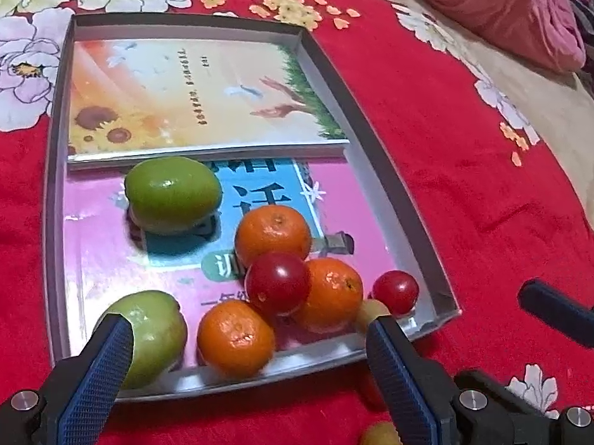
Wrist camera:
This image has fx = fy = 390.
Operator: Which way does the green fruit at (174, 192) slide in the picture if it's pulled toward the small brown round fruit at (379, 443), left or right?
Robot: right
Operator: If this image had been mistakenly mirrored left-to-right, on which side of the green fruit at (174, 192) would the small brown round fruit at (379, 443) appear, right or left?
Robot: left
Operator: If the photo were a map with north at the top, would the small brown round fruit at (379, 443) be north of the green fruit at (174, 192)?
Robot: no
